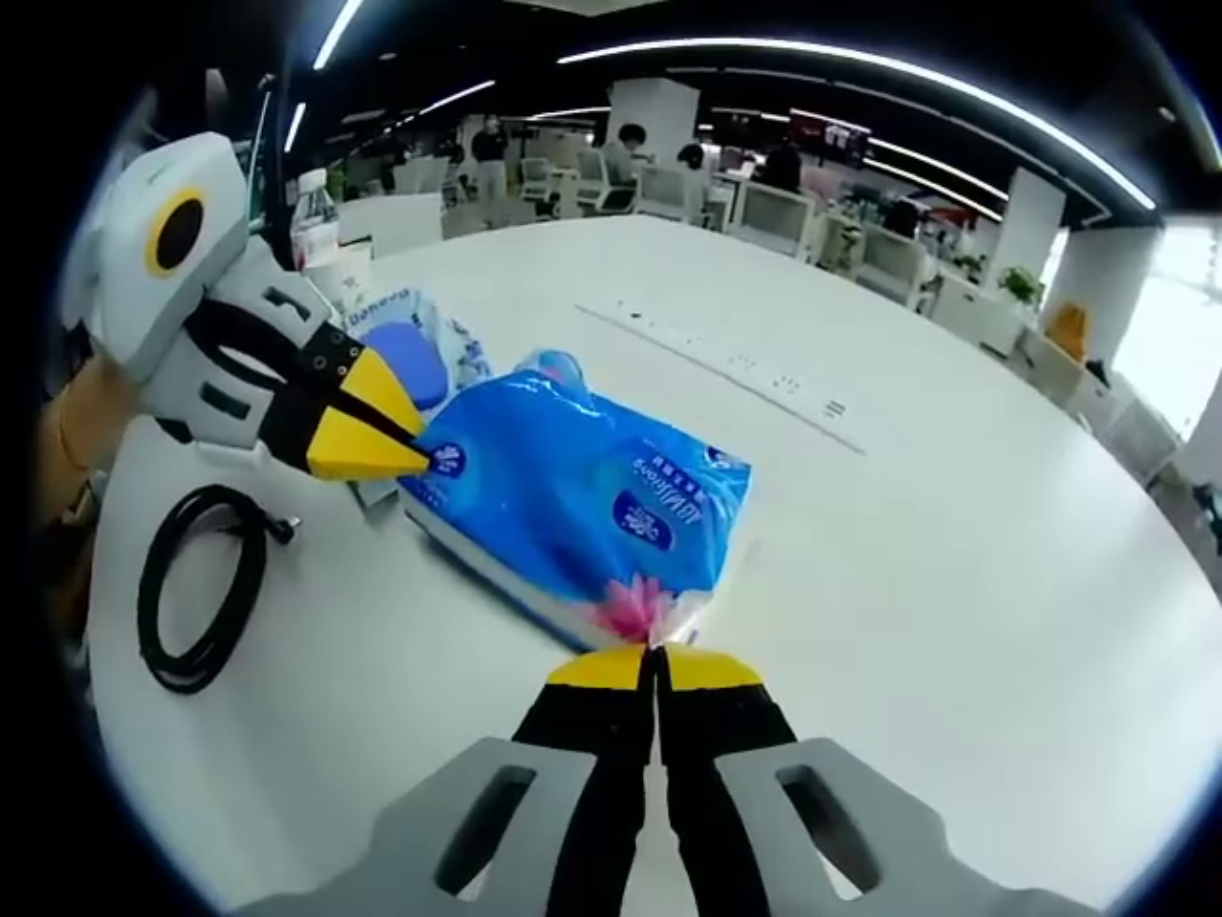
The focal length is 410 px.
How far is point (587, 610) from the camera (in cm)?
12.2
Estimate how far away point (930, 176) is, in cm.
279.3
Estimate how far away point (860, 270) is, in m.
2.078
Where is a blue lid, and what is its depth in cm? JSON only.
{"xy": [401, 344], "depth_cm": 25.1}
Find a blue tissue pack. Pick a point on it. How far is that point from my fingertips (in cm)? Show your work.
Where the fingertips would meet: at (679, 629), depth ~ 12.8 cm
Blue tissue pack: at (592, 501), depth ~ 12.6 cm
Ahead = object depth - fingertip depth = 12.6 - 12.8 = -0.2 cm
Right of the fingertips ~ -2.8 cm
Down from the fingertips ~ -4.4 cm
Straight-line distance = sqrt(ahead**2 + right**2 + down**2) = sqrt((-0.2)**2 + (-2.8)**2 + (-4.4)**2) = 5.2 cm
